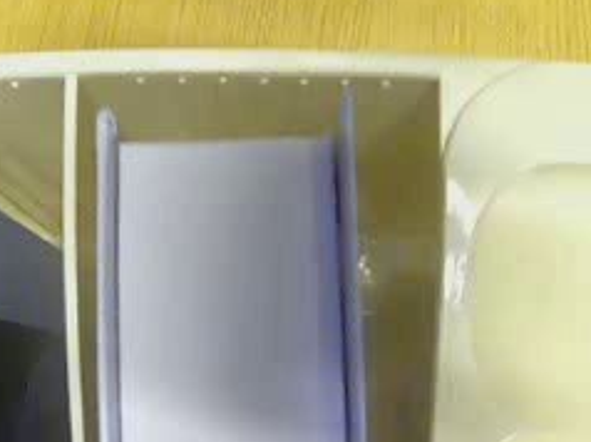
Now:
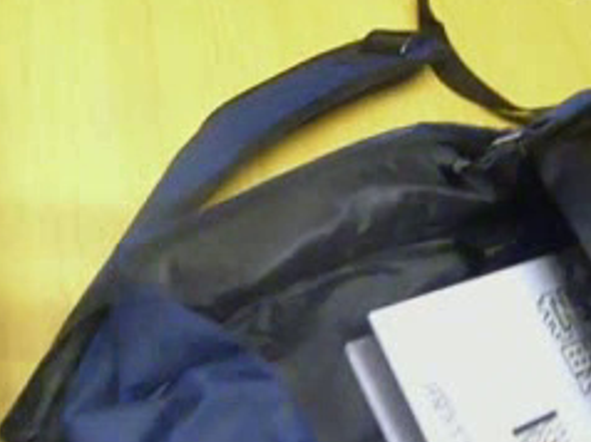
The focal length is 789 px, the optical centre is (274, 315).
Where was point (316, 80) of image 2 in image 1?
out of view
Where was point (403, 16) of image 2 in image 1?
out of view
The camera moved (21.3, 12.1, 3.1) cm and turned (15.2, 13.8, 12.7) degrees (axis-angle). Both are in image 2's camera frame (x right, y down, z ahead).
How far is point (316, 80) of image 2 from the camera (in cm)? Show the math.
In image 1: out of view, so can't triangulate
Depth by eye ≈ 36.3 cm
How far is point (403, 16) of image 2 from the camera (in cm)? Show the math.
In image 1: out of view, so can't triangulate
Depth by eye ≈ 44.5 cm
